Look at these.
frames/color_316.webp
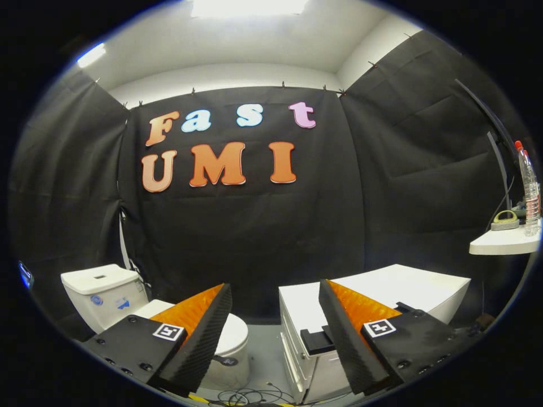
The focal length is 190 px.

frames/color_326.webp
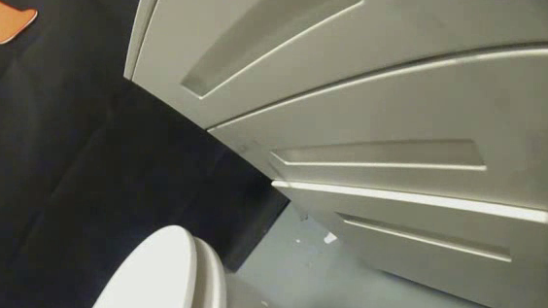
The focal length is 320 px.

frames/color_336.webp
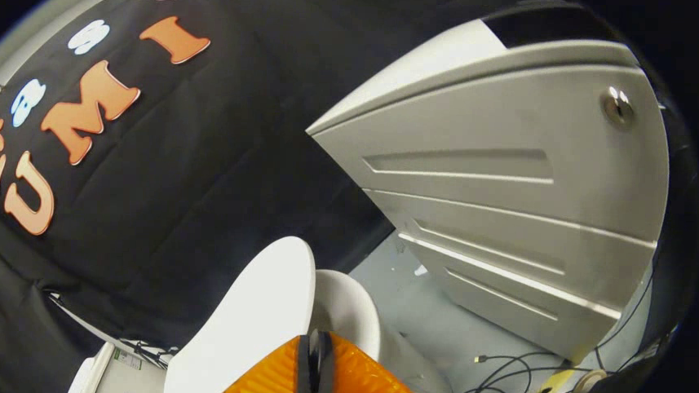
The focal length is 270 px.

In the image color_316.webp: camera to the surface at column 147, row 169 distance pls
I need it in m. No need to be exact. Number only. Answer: 1.2
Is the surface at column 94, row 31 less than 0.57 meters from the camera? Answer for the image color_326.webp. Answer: No.
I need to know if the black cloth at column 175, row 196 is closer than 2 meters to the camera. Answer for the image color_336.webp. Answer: Yes.
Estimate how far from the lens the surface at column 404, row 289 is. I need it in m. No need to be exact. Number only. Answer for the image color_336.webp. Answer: 0.7
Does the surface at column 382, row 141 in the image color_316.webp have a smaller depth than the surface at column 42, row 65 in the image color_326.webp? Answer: No.
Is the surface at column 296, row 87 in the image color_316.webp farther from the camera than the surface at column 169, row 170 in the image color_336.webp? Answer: Yes.
